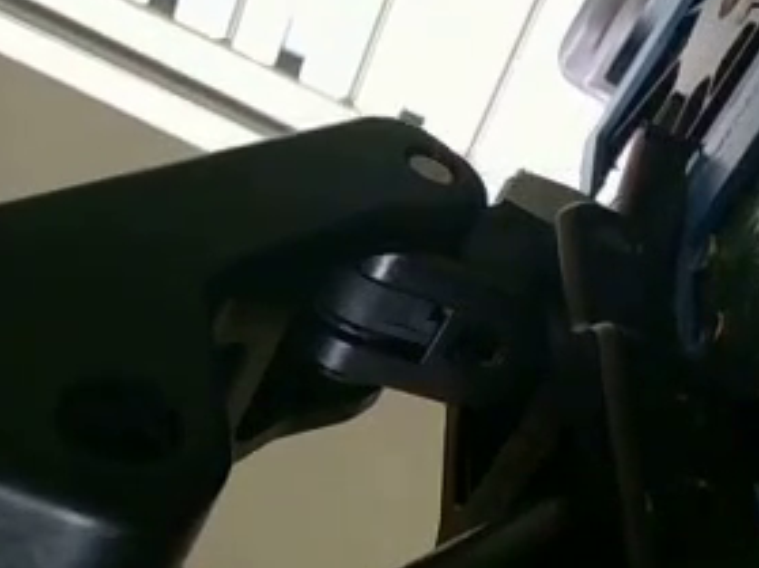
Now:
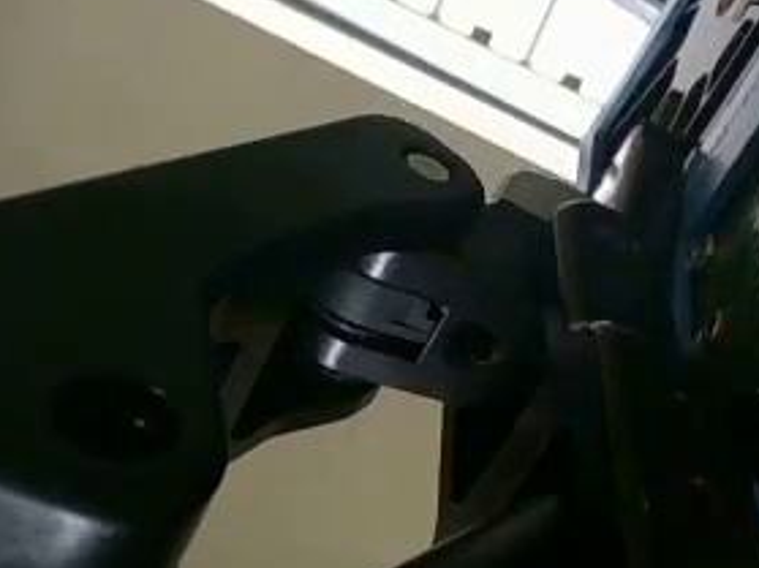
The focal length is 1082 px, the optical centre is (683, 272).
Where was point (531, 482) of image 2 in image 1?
on the gripper
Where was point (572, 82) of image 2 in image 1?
hidden
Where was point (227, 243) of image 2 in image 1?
on the gripper
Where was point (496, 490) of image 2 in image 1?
on the gripper
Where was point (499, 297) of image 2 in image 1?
on the gripper
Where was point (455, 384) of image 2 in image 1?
on the gripper
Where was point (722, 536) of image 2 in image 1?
on the gripper
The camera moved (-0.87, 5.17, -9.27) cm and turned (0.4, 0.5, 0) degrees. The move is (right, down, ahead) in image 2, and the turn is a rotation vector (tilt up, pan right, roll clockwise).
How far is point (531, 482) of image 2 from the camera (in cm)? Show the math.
Match in image 1: it moves with the camera, so can't triangulate
Depth by eye ≈ 9.7 cm
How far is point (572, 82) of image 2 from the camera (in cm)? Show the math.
Match in image 1: hidden, so can't triangulate
Depth by eye ≈ 44.3 cm
